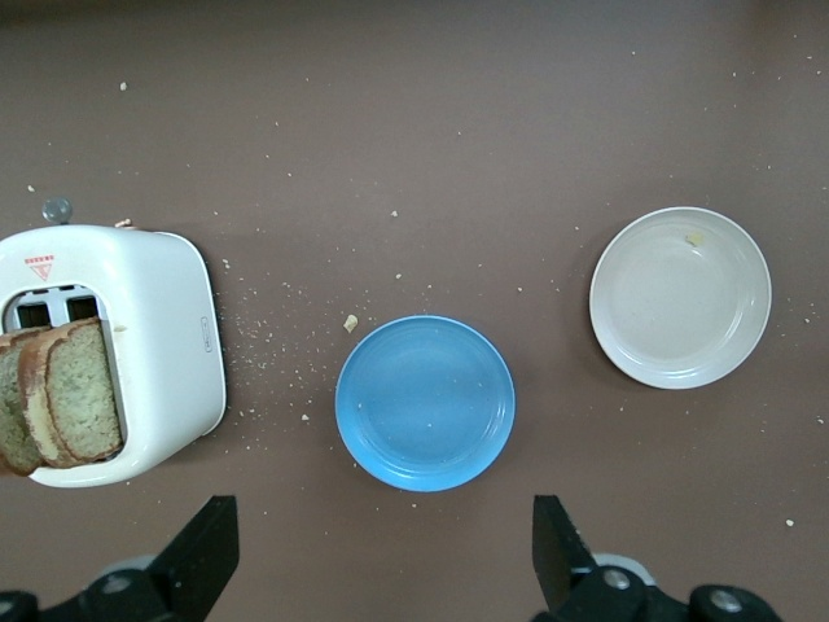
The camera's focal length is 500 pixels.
(1) What is the current distance between the fingertips and the white toaster located at (x=136, y=279)?
Solution: about 35.6 cm
(2) Say how far the tool tip is from the bread slice located at (x=65, y=376).
Solution: about 32.3 cm
(3) What is the distance that the fingertips are from the blue plate located at (x=424, y=388)?
Solution: about 40.5 cm
